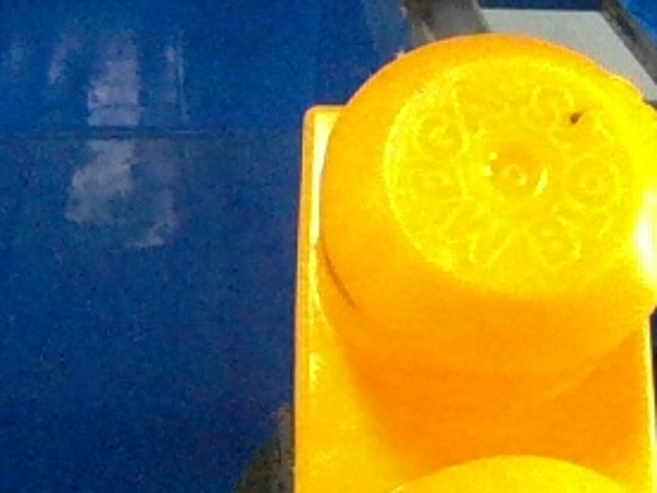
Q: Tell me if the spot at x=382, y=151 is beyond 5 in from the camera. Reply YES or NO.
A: NO
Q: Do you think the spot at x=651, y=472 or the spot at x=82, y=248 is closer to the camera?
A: spot at x=651, y=472
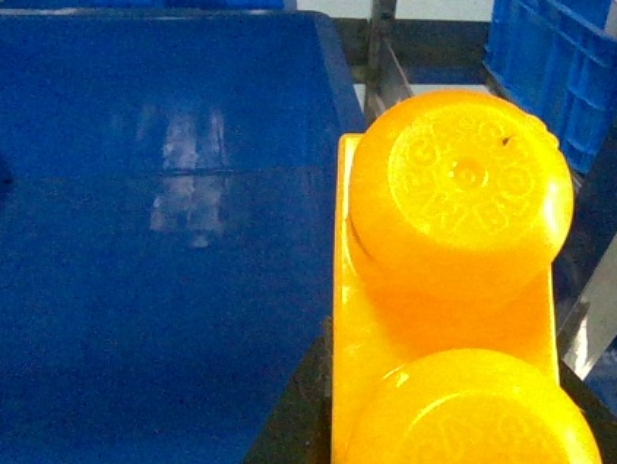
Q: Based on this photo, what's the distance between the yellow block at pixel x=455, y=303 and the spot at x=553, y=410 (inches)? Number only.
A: 0.7
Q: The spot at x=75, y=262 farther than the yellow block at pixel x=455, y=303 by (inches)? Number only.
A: 18.7
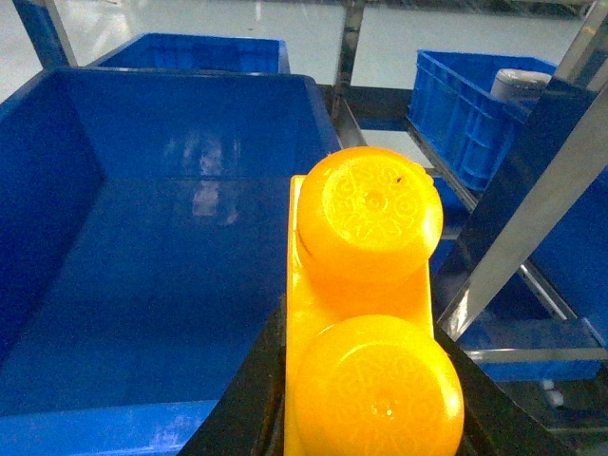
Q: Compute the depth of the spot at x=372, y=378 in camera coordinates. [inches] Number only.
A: 2.4
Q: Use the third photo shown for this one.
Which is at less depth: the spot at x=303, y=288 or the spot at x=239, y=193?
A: spot at x=303, y=288
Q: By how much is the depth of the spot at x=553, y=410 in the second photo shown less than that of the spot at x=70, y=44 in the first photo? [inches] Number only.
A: 21.8
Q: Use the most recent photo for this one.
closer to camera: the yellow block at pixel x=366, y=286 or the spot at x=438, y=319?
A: yellow block at pixel x=366, y=286
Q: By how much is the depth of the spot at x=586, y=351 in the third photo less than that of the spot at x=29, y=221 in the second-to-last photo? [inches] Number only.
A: 4.9
